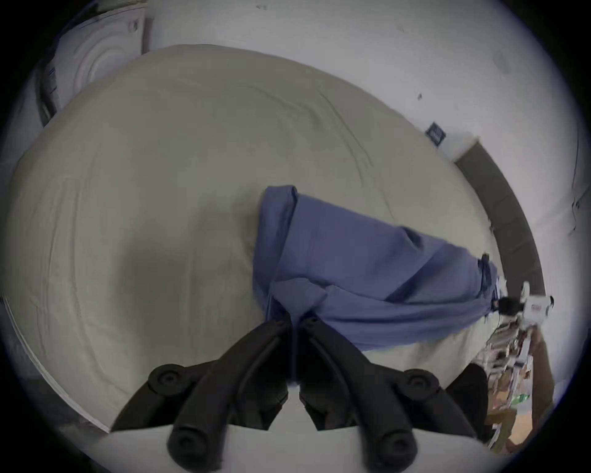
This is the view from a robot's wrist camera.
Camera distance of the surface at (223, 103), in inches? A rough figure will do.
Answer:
I'd estimate 7 inches.
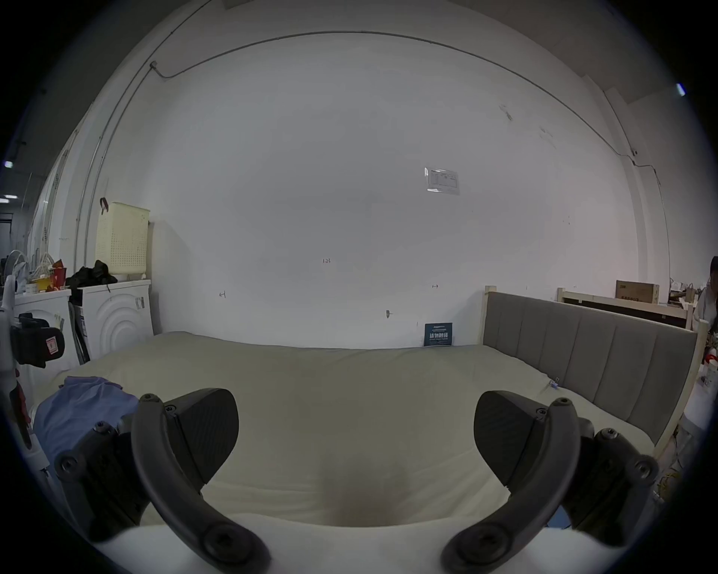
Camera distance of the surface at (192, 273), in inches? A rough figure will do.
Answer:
I'd estimate 43 inches.
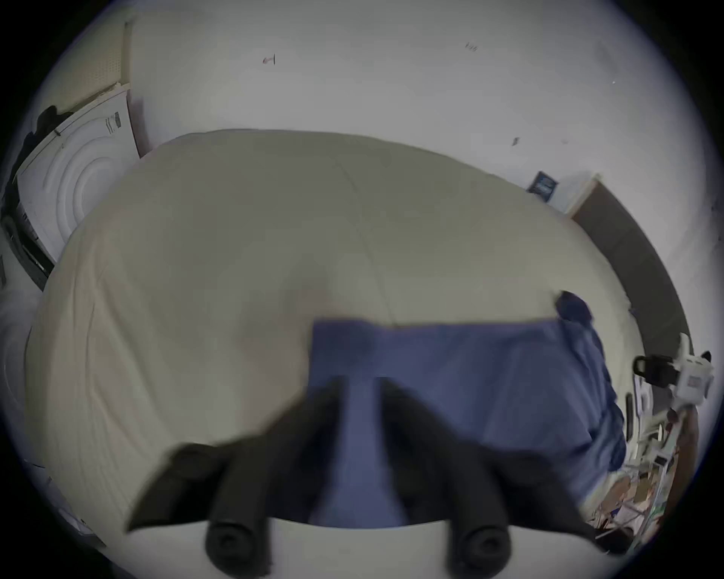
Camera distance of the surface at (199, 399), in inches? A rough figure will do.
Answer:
I'd estimate 6 inches.
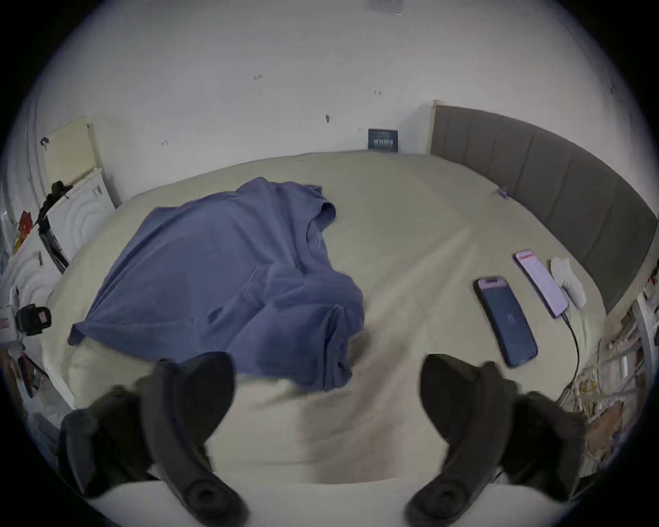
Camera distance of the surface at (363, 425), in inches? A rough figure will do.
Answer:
I'd estimate 6 inches.
